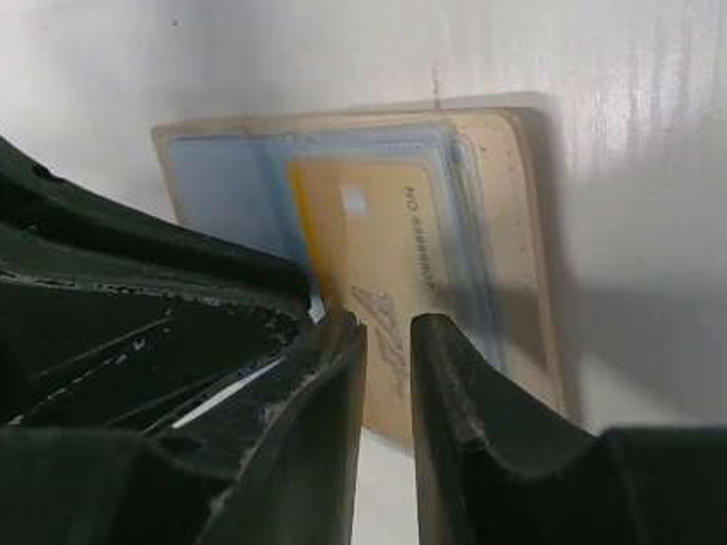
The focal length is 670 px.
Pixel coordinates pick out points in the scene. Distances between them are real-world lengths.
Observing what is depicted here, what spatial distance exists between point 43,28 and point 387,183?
20.9 centimetres

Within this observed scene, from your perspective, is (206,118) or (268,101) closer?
(268,101)

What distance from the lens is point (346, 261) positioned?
182 mm

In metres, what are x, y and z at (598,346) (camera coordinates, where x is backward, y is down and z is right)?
(-0.142, 0.016, 0.051)

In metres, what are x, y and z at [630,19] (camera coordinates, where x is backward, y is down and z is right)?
(-0.110, -0.043, 0.046)

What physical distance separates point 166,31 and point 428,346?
0.519 feet

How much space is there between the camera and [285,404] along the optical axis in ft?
0.29

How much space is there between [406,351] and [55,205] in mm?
101

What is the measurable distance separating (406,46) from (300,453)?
10.4 cm

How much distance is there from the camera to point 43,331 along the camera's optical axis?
0.549 ft

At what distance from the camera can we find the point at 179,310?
175 millimetres

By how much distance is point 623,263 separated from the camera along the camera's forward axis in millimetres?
130

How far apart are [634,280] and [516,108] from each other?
42 mm

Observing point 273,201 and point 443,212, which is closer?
point 443,212

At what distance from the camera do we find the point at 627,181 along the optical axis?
122mm

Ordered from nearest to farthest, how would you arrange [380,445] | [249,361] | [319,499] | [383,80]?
[319,499], [383,80], [249,361], [380,445]

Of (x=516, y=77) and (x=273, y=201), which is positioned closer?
(x=516, y=77)

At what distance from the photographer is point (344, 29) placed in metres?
0.16

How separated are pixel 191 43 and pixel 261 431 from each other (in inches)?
6.51

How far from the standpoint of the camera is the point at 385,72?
0.16 metres

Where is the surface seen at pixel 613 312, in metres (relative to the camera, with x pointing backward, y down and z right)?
(-0.136, 0.008, 0.052)

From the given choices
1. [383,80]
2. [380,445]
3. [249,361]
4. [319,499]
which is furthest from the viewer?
[380,445]

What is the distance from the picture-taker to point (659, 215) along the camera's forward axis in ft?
0.40
